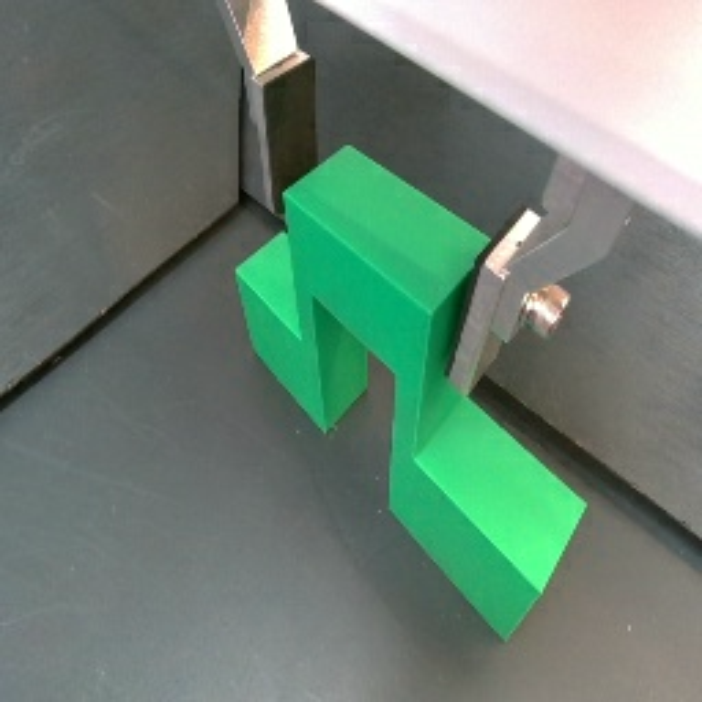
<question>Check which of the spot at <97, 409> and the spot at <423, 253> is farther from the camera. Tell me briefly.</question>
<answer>Looks like the spot at <97, 409>.</answer>
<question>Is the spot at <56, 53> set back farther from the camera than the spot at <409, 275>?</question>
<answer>yes</answer>
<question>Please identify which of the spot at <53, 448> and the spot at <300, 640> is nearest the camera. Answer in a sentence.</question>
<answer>The spot at <300, 640> is the nearer one.</answer>
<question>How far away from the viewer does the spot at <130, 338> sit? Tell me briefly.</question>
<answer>Approximately 251 millimeters.</answer>
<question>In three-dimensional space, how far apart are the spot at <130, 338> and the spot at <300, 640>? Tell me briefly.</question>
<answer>Just about 164 millimeters.</answer>
